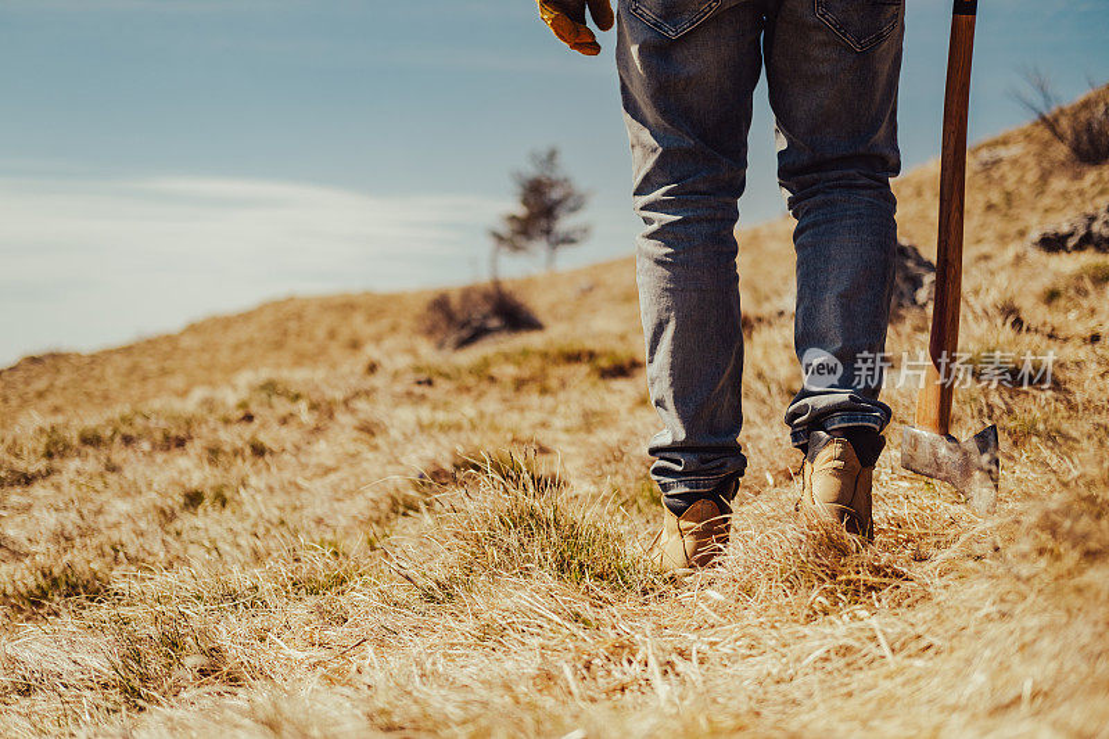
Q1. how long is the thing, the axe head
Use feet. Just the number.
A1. 0.6

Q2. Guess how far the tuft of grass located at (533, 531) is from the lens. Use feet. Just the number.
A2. 5.2

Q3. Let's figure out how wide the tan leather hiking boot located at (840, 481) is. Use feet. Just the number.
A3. 0.4

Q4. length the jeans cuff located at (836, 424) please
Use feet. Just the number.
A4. 0.5

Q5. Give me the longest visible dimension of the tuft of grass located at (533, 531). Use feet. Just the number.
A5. 1.4

